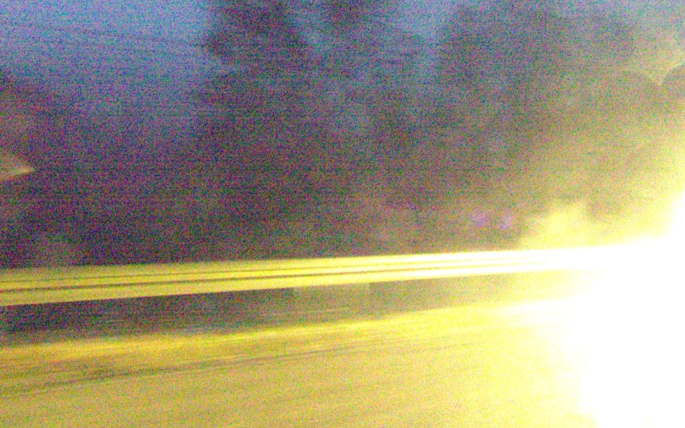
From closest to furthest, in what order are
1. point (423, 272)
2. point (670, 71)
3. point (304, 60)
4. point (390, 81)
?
point (423, 272)
point (304, 60)
point (390, 81)
point (670, 71)

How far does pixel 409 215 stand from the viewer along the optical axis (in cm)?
3270

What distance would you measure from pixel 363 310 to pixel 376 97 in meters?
9.63

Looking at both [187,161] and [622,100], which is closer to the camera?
[187,161]

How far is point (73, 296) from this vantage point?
17.6ft

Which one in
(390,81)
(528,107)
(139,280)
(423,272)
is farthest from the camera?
(528,107)

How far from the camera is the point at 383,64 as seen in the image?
34765 millimetres

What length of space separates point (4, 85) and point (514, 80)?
2390 inches

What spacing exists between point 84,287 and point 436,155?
29487mm

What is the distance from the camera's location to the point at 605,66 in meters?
41.9

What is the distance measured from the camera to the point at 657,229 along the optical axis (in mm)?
12003

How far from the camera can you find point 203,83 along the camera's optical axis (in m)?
23.0

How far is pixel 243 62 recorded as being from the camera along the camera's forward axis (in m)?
27.4

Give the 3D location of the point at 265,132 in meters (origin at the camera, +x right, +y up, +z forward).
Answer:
(-3.00, 3.04, 23.24)

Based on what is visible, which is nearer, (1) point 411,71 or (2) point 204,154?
(2) point 204,154

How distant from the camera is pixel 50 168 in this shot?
2071 cm

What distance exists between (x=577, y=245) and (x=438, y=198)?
2470 cm

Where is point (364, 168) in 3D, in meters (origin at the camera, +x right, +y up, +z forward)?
(0.92, 1.91, 26.54)

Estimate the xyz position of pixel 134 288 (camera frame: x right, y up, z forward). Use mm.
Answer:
(-2004, -690, 5725)

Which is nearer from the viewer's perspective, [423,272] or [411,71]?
[423,272]

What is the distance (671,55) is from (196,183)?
30171mm

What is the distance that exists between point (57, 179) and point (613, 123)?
33.8 m

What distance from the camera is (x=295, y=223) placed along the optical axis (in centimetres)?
2734
